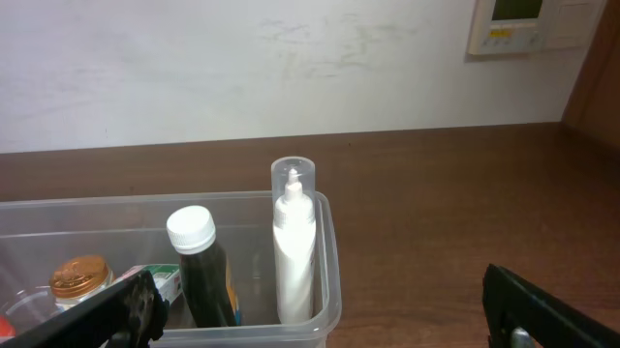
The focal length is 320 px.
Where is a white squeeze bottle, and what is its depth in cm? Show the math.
Position in the image: (294, 206)
Edges: (274, 241), (314, 240)
Span in pixels = sqrt((314 - 274)**2 + (241 - 240)**2) = 40 px
Physical span ~ 2.7 cm
Depth = focal length * physical span / span in pixels = 320 * 2.7 / 40 = 21.6 cm
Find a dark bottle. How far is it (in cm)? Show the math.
Position in the image: (209, 295)
Edges: (181, 273), (227, 262)
Span in pixels = sqrt((227 - 181)**2 + (273 - 262)**2) = 47 px
Physical span ~ 3.1 cm
Depth = focal length * physical span / span in pixels = 320 * 3.1 / 47 = 21.1 cm
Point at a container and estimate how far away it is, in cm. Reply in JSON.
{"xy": [54, 231], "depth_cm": 27.4}
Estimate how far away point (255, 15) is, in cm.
52.0
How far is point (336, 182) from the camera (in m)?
0.47
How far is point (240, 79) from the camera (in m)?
0.57
